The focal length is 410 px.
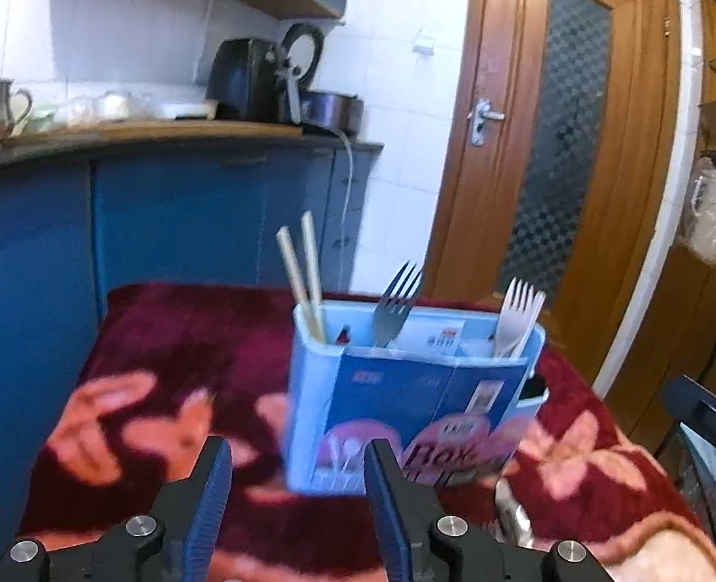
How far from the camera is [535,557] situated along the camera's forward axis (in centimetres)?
6.7

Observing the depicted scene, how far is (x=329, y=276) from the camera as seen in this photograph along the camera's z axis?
1.502 metres

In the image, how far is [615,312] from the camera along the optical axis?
55.08 inches

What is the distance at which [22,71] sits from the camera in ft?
1.978

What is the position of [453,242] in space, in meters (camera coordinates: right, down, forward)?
(0.373, -0.193, 1.552)

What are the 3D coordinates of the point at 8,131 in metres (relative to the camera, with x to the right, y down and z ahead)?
(-0.702, -0.373, 0.564)

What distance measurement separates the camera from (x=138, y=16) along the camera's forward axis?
85.9 cm

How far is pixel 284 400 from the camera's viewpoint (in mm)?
332

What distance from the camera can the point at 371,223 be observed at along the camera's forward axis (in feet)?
5.459

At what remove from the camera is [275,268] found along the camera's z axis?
3.545 ft

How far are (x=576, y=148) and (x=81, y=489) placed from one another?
163.1 centimetres

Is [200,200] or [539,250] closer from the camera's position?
[200,200]

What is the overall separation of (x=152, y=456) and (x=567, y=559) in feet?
0.927

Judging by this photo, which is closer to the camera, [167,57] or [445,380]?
[445,380]

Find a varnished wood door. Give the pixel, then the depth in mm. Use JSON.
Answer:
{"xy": [561, 110], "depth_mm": 1266}

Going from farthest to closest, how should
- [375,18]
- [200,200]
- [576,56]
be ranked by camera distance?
1. [375,18]
2. [576,56]
3. [200,200]

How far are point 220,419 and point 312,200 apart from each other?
95.0 centimetres

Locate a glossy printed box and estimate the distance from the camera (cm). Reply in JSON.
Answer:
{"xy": [409, 393], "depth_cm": 22.2}
